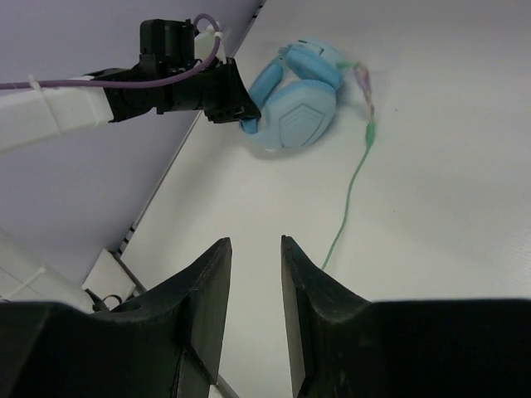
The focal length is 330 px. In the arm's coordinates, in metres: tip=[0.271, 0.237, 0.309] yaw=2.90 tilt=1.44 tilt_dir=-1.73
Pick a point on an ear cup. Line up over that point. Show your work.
Ear cup: pixel (304, 62)
Where the gripper would land: (413, 330)
Error right in the image ≈ -0.043 m
Error up in the image ≈ 0.361 m
Image right, in the arm's axes = (cos(yaw), sin(yaw)) = (cos(2.90), sin(2.90)) = (-0.971, 0.239)
Image up, in the arm's axes = (-sin(yaw), cos(yaw)) = (-0.239, -0.971)
Move = error right × image right + error up × image up = -0.043 × (-0.971, 0.239) + 0.361 × (-0.239, -0.971) = (-0.045, -0.361) m
Target = tip + move = (0.271, 0.237) + (-0.045, -0.361) = (0.226, -0.124) m
Distance to move = √((-0.045)² + (-0.361)²) = 0.364 m
Lined up before moving (within 0.02 m)? 0.364 ≥ 0.02, so no
